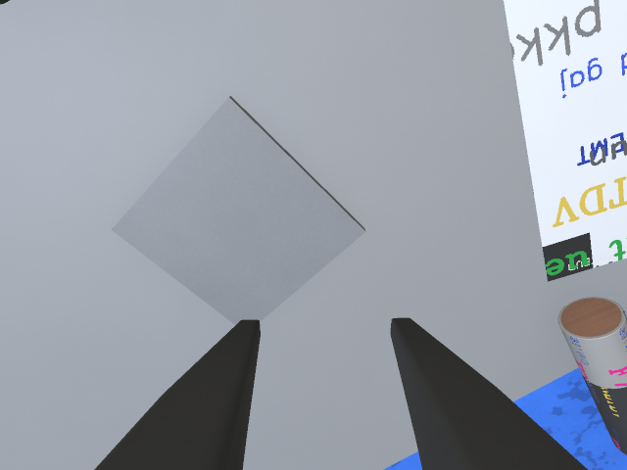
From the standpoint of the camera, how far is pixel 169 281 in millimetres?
133

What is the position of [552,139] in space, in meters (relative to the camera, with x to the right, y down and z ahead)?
(0.067, -0.027, 0.113)

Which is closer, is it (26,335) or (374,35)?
(374,35)

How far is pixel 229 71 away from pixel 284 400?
0.118 m

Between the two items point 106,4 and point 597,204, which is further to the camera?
point 597,204

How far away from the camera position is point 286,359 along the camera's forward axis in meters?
0.147

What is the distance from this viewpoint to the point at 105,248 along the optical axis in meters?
0.128

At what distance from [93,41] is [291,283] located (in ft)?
0.282

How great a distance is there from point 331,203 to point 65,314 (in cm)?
10.0

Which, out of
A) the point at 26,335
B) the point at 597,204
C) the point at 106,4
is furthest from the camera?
the point at 26,335

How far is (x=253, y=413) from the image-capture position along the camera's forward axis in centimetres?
15.8

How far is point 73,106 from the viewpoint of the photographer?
110 mm

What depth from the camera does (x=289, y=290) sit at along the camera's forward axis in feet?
0.429

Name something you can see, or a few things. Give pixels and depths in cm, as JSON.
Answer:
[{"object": "battery", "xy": [601, 357], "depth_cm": 12.4}, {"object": "tile", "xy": [238, 218], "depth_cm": 12.0}]

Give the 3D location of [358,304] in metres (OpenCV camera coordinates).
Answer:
(0.015, 0.023, 0.137)

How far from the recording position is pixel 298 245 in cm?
12.4

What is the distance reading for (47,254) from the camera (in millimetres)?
128

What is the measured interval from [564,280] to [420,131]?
0.236 ft
